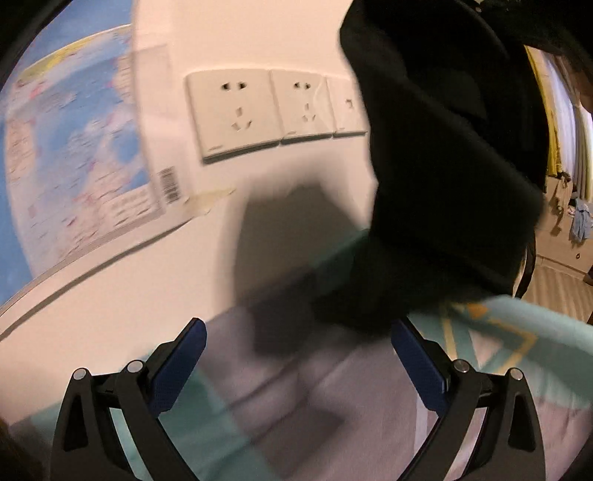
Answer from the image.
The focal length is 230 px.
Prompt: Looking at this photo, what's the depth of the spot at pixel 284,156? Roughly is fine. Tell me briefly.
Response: The depth of the spot at pixel 284,156 is 26 centimetres.

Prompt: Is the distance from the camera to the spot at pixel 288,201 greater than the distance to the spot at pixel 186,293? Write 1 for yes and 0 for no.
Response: 1

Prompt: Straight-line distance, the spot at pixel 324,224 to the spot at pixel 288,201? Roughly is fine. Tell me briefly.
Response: The distance from the spot at pixel 324,224 to the spot at pixel 288,201 is 7 centimetres.

